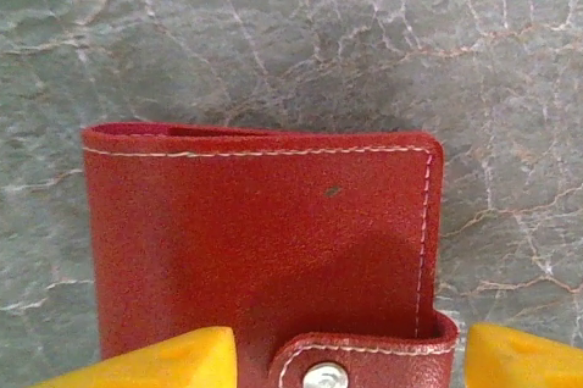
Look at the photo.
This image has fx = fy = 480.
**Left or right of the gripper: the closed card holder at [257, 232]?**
left

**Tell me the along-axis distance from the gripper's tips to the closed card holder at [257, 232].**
about 0.3 inches

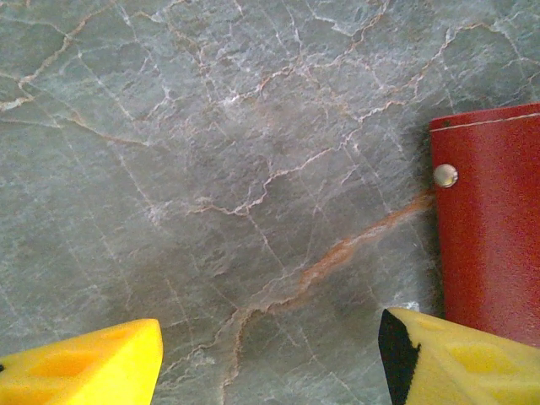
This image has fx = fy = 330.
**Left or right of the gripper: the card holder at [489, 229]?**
right

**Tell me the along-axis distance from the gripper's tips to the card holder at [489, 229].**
about 0.3 inches

